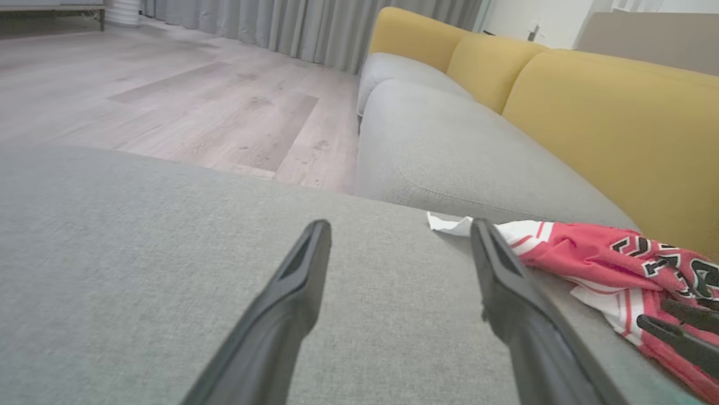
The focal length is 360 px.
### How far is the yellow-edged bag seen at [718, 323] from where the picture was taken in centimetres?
Yellow-edged bag not visible

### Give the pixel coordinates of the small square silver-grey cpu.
Small square silver-grey cpu not visible

### Please give distance of the wood floor seen at [152, 92] from pixel [508, 23]. [centimetres]
Roughly 230 centimetres

